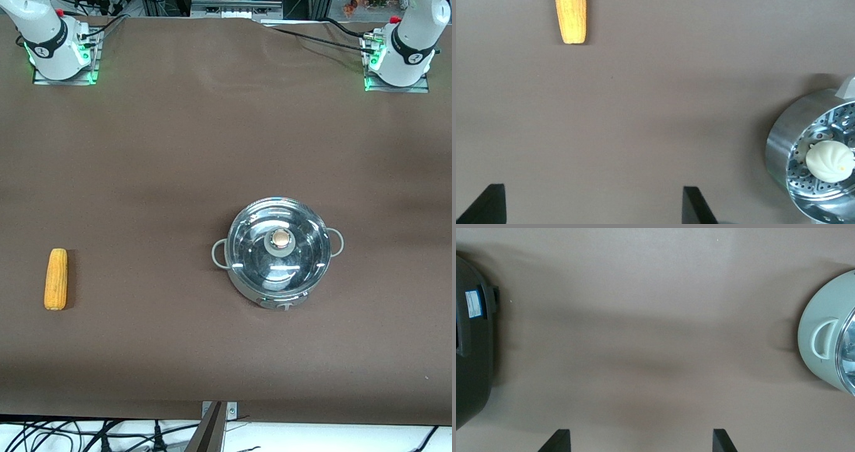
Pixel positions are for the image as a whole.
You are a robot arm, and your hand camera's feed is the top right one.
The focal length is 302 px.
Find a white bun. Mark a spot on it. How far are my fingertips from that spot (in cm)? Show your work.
Where the fingertips would meet: at (596, 193), depth ≈ 16.4 cm
White bun: at (832, 159), depth ≈ 54.3 cm
Forward = object depth - fingertip depth = 54.3 - 16.4 = 37.9 cm
Right of the fingertips ≈ 40.3 cm
Down from the fingertips ≈ 7.9 cm
Total distance = √(forward² + right² + down²) = √(37.9² + 40.3² + 7.9²) = 55.9 cm
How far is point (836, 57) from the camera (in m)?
0.55
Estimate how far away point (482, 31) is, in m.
0.53
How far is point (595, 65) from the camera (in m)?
0.55
